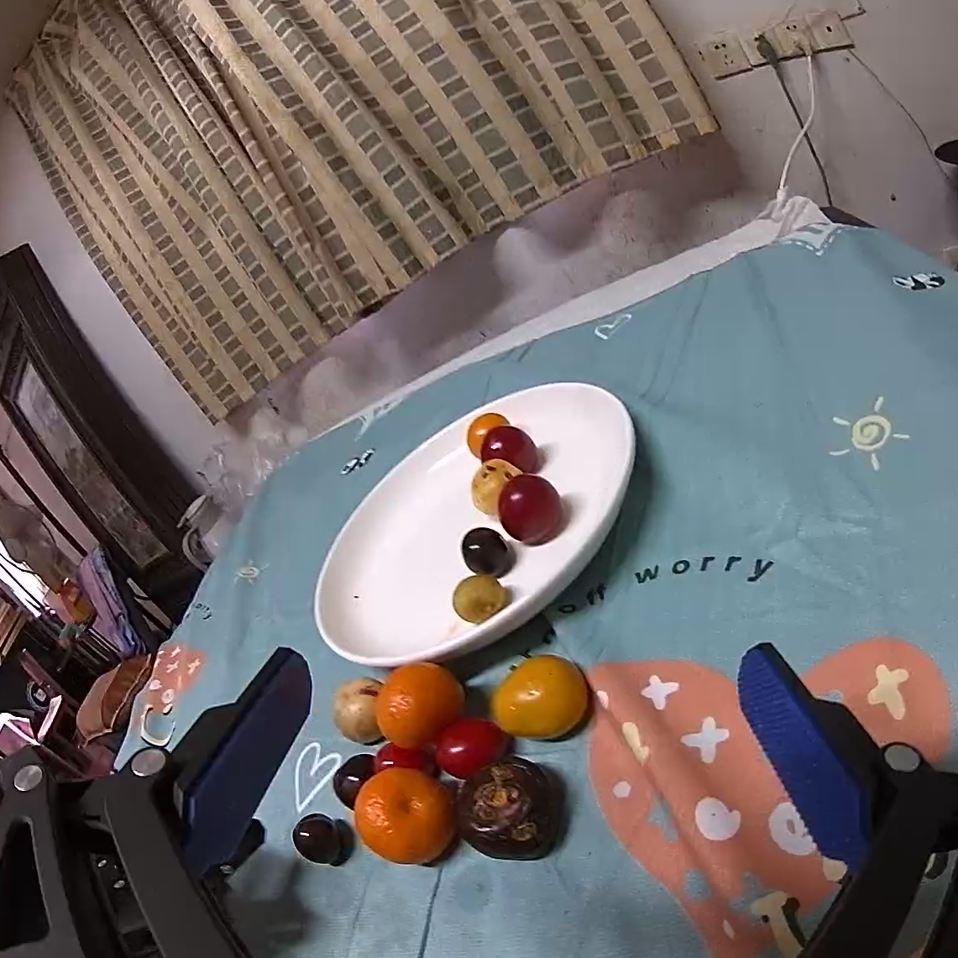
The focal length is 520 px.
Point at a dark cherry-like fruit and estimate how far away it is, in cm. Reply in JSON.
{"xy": [527, 503], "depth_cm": 30.0}
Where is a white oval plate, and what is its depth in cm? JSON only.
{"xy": [392, 571], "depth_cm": 38.4}
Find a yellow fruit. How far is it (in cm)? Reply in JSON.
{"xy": [541, 699], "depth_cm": 20.6}
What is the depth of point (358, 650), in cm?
29.7
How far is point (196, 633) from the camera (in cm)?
50.8
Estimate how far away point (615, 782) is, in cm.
18.5
